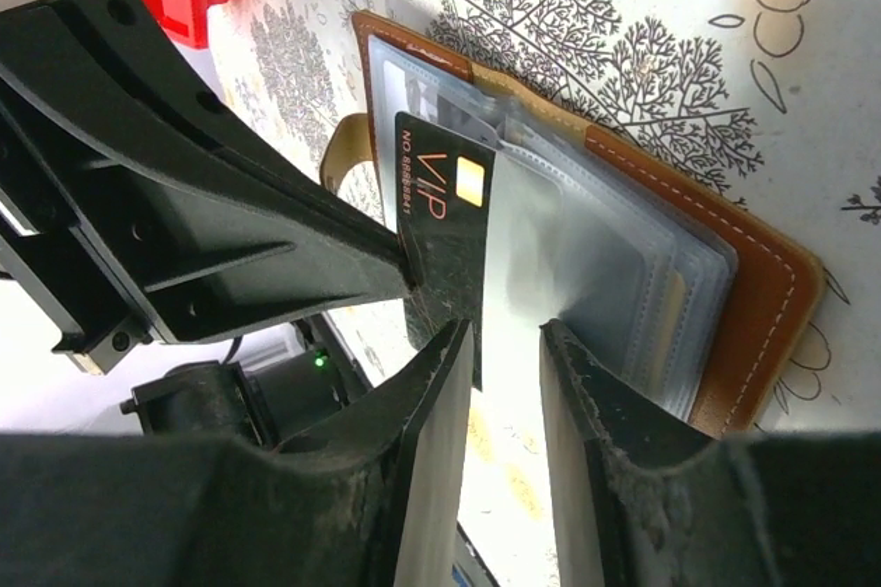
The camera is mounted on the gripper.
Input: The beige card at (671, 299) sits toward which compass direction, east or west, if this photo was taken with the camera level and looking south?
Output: west
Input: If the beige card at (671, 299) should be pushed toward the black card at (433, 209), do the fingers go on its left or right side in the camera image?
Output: right
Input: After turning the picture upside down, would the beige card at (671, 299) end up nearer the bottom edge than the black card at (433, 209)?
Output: no
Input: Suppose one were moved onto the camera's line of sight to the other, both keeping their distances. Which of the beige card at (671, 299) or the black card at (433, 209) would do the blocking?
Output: the beige card
